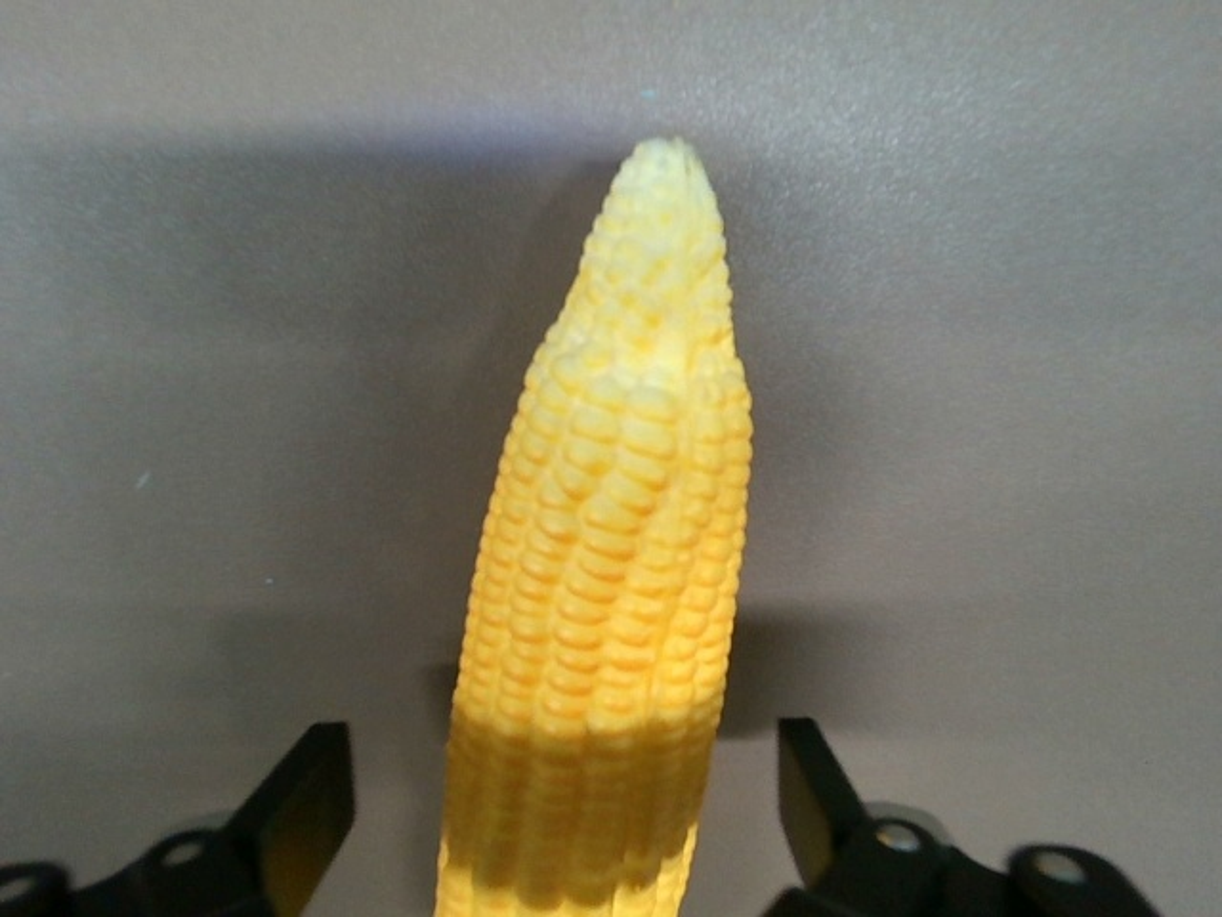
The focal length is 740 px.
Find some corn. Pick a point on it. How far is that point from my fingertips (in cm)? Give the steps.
Where the fingertips would meet: at (566, 730), depth ≈ 16.4 cm
Corn: at (611, 535), depth ≈ 10.2 cm
Forward = object depth − fingertip depth = 10.2 − 16.4 = -6.2 cm
Right of the fingertips ≈ 1.0 cm
Down from the fingertips ≈ -5.0 cm
Straight-line distance = √(forward² + right² + down²) = √((-6.2)² + 1.0² + (-5.0)²) = 8.0 cm
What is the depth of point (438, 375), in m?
0.137
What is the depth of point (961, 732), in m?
0.163
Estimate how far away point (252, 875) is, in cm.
10.9
